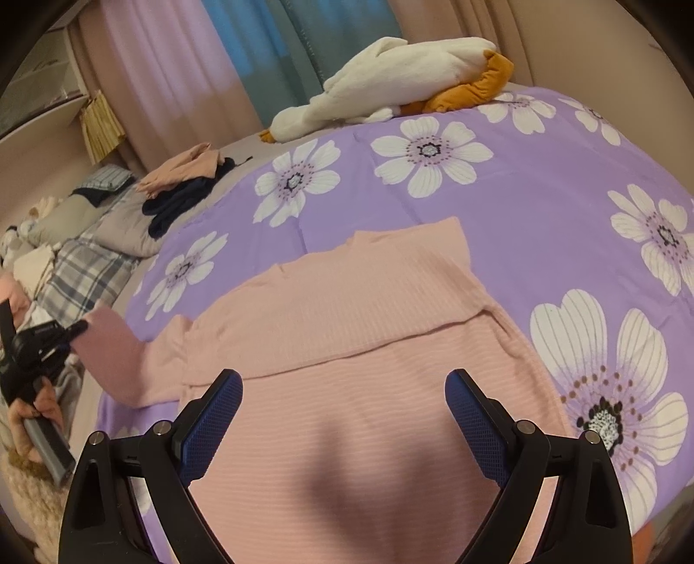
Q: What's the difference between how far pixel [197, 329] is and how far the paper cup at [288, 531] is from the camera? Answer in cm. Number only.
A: not visible
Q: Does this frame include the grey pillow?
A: yes
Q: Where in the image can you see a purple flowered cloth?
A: [499, 225]
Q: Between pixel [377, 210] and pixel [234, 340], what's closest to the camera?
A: pixel [234, 340]
